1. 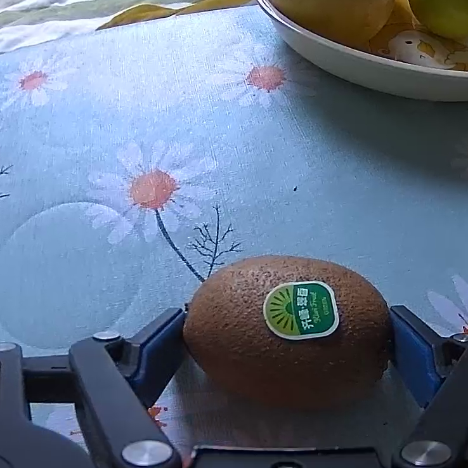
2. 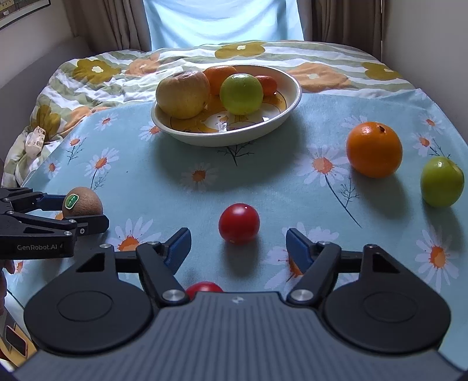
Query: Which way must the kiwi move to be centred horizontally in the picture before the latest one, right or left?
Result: left
